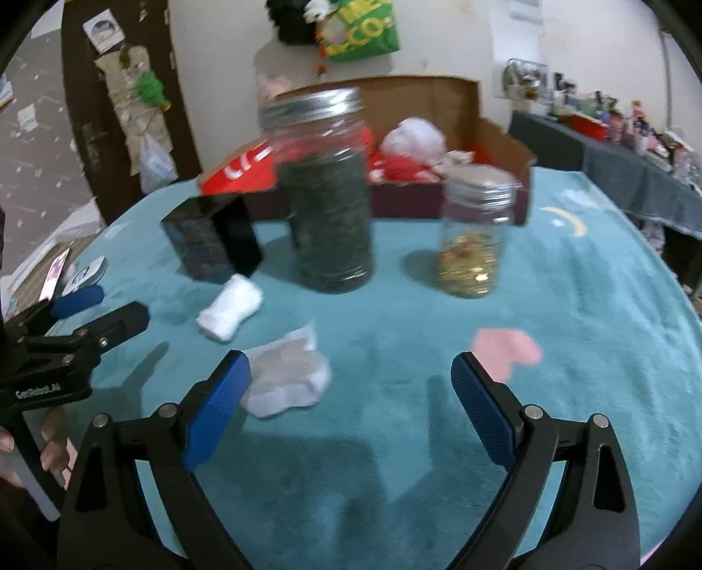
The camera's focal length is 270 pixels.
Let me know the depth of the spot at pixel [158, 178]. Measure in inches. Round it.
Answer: 41 inches.
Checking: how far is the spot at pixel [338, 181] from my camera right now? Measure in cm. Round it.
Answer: 14 centimetres.
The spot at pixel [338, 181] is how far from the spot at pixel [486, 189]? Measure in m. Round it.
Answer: 0.08 metres.
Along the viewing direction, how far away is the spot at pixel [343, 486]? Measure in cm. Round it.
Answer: 9 centimetres.
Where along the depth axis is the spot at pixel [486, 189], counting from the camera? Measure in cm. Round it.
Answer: 12 centimetres.
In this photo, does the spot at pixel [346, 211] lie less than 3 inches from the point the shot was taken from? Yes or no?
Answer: No.
